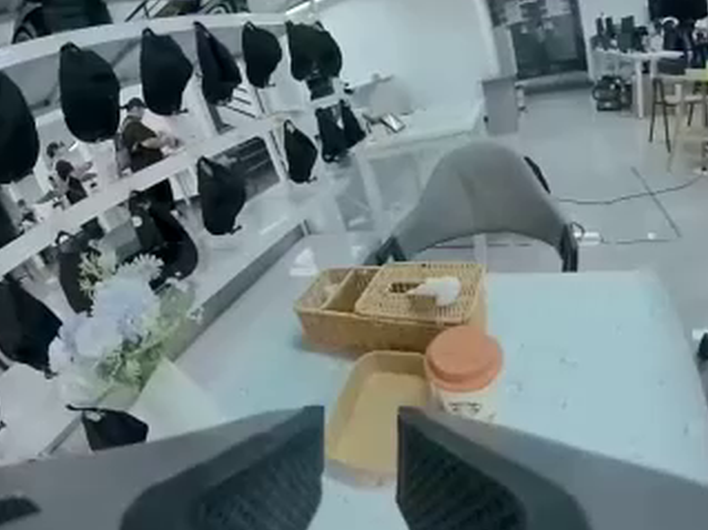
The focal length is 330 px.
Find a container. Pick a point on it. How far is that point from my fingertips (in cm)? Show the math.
Where the fingertips would meet: at (339, 405), depth ~ 10.7 cm
Container: at (460, 358), depth ~ 33.9 cm
Forward = object depth - fingertip depth = 33.9 - 10.7 = 23.2 cm
Right of the fingertips ~ 11.3 cm
Down from the fingertips ~ 6.4 cm
Straight-line distance = sqrt(forward**2 + right**2 + down**2) = sqrt(23.2**2 + 11.3**2 + 6.4**2) = 26.6 cm
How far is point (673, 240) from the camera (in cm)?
144.2
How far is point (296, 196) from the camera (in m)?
1.665
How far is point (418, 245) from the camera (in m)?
1.030
